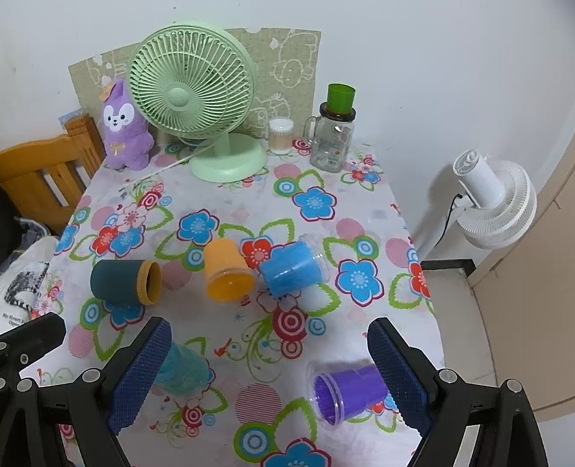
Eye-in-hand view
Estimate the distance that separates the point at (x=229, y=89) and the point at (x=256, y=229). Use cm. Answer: It comes to 23.7cm.
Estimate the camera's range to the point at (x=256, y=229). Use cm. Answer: Roughly 45.6cm from the viewpoint.
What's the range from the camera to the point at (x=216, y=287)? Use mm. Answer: Close to 357mm.
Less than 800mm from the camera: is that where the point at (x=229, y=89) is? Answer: Yes.
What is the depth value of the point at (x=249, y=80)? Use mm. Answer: 340mm, roughly.
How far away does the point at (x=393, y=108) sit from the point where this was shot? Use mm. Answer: That's 592mm.
